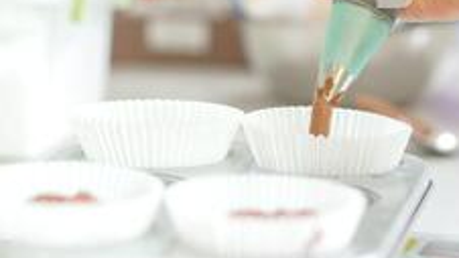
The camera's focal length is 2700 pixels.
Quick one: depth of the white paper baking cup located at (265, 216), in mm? 1043 millimetres
